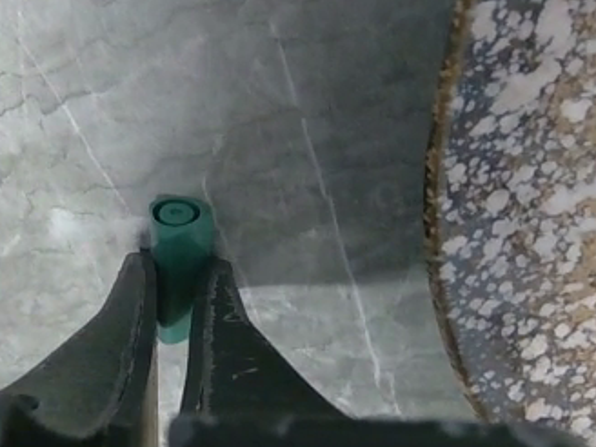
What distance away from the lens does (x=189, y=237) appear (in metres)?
0.14

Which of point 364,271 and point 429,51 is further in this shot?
point 364,271

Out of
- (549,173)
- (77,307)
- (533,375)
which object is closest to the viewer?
(549,173)

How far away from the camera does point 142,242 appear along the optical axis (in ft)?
0.49

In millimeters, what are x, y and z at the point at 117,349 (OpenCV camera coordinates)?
(-24, 17, 92)

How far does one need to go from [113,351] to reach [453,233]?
0.06 meters

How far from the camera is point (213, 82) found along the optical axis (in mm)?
125

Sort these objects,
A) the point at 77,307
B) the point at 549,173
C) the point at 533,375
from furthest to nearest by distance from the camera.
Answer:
the point at 77,307 > the point at 533,375 > the point at 549,173

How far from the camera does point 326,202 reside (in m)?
0.14

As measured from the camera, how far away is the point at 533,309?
130 mm

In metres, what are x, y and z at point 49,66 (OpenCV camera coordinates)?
(-0.046, -0.029, 0.126)

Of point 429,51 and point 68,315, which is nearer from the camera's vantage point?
point 429,51

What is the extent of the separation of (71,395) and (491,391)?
3.33 inches

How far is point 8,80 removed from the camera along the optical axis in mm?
128

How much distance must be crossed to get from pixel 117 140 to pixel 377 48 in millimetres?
52

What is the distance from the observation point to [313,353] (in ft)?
0.54

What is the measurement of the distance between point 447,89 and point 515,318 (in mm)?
51

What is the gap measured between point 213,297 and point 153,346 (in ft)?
0.07

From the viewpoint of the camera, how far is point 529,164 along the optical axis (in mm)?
112

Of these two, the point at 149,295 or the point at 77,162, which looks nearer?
the point at 149,295

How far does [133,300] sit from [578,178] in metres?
0.07

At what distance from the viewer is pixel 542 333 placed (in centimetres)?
13.3

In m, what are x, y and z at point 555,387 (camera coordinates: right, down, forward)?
(0.047, 0.030, 0.140)
